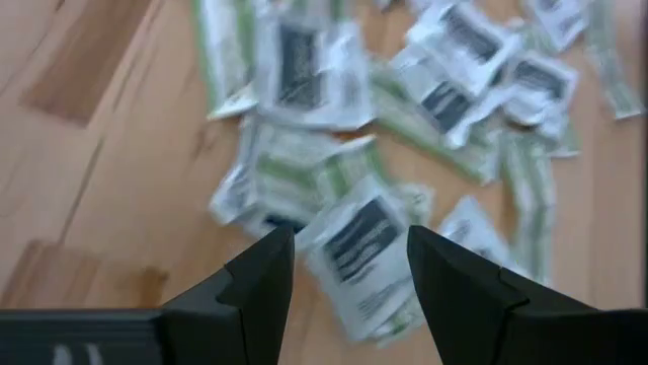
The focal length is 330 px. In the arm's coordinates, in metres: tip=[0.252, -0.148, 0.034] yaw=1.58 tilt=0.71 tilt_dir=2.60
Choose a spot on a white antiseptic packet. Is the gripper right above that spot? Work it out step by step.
White antiseptic packet: at (354, 236)
Spot straight below the gripper: (326, 246)
Error right in the image ≈ 0.012 m
Error up in the image ≈ 0.004 m
Image right, in the arm's axes = (cos(yaw), sin(yaw)) = (cos(1.58), sin(1.58)) = (-0.009, 1.000)
Image up, in the arm's axes = (-sin(yaw), cos(yaw)) = (-1.000, -0.009)
Move = error right × image right + error up × image up = 0.012 × (-0.009, 1.000) + 0.004 × (-1.000, -0.009) = (-0.004, 0.012) m
New position = tip + move = (0.252, -0.148) + (-0.004, 0.012) = (0.248, -0.136) m
Length of the move = √((-0.004)² + 0.012²) = 0.013 m
Lined up (within 0.02 m)? 0.013 < 0.02, so yes
